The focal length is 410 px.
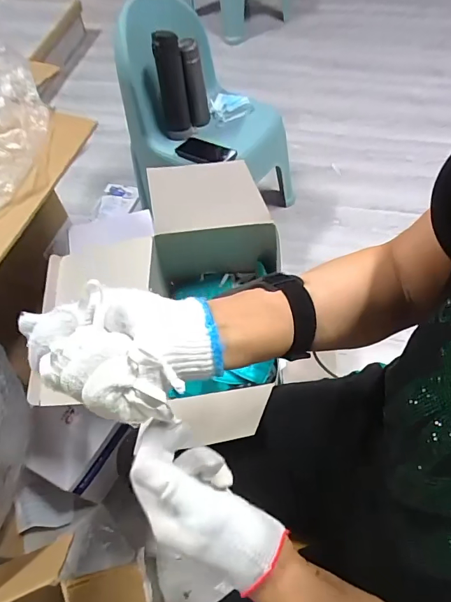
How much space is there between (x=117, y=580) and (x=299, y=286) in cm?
56.6

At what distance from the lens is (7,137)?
84.2 centimetres

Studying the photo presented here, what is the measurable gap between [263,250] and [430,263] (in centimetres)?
40.6

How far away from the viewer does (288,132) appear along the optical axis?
1822 mm

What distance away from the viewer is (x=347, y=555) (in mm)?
463

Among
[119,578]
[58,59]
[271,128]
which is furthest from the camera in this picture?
[58,59]

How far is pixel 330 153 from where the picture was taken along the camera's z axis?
5.830 ft

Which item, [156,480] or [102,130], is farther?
[102,130]

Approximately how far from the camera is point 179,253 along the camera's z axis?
731 mm

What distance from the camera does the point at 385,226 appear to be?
147.8 cm

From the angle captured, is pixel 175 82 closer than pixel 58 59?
Yes

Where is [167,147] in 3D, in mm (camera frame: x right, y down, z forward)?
(-154, -411, 1276)

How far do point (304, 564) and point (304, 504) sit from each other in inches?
10.23

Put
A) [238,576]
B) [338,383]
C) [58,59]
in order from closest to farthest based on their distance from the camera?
1. [238,576]
2. [338,383]
3. [58,59]

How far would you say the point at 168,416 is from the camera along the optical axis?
11.88 inches

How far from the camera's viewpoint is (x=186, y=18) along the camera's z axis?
126.5 centimetres

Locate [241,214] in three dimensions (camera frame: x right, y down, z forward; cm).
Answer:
(3.3, -12.8, 70.3)

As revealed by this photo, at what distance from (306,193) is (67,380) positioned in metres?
1.47

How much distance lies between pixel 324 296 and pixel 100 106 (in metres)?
1.99

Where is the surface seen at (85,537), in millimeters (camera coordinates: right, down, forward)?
(-324, 570, 906)

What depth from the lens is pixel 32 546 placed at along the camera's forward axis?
0.91 m

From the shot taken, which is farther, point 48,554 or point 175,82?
point 175,82
